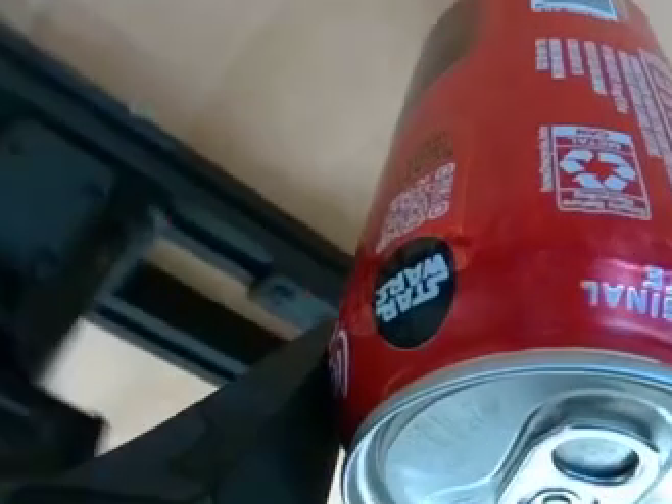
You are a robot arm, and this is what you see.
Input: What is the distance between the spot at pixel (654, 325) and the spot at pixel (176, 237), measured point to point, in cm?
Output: approximately 17.9 centimetres
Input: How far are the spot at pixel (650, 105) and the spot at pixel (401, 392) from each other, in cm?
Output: approximately 5.6 centimetres
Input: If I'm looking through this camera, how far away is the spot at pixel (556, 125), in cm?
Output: approximately 8.3 centimetres
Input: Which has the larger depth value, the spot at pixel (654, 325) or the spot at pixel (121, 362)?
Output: the spot at pixel (121, 362)
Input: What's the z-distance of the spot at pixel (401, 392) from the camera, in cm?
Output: approximately 7.1 centimetres
